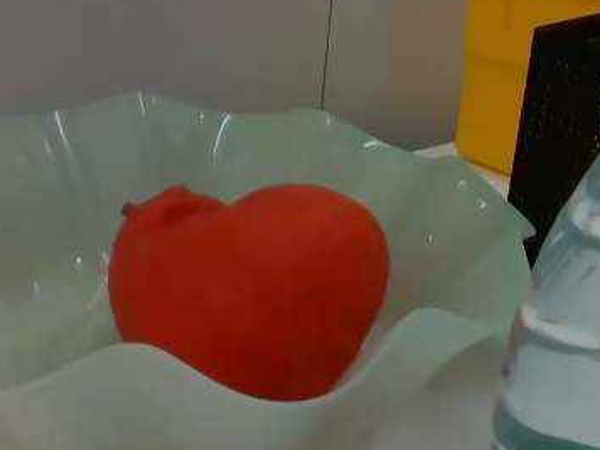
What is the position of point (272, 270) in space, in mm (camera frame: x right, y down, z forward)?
(-7, 12, 276)

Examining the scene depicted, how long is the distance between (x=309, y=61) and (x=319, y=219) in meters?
0.269

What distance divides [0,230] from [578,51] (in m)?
0.208

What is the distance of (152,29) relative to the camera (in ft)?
1.553

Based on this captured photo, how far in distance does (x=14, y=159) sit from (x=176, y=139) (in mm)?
65

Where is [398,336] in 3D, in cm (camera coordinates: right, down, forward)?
(2.4, 2.7, 24.5)

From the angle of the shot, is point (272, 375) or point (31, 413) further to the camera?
point (272, 375)

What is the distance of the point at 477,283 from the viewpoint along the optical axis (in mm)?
316

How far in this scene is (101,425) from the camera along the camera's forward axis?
0.248m

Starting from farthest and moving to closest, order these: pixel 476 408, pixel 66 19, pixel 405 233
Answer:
pixel 66 19, pixel 405 233, pixel 476 408

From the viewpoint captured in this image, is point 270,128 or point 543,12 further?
point 543,12

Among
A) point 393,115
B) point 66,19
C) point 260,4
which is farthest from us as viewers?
point 393,115

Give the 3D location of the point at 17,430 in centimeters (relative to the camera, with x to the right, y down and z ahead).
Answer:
(-6.7, 4.9, 25.3)

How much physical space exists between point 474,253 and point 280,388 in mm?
93

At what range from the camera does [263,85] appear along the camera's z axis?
529 millimetres

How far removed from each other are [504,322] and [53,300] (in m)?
0.167

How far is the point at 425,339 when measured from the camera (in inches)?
9.99

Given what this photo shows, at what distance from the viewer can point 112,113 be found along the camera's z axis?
1.313 feet

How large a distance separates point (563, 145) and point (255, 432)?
178 mm

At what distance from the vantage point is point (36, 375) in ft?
1.072

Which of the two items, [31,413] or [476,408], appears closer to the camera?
[31,413]

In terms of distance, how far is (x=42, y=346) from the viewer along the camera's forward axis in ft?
1.120

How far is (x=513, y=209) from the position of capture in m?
0.349
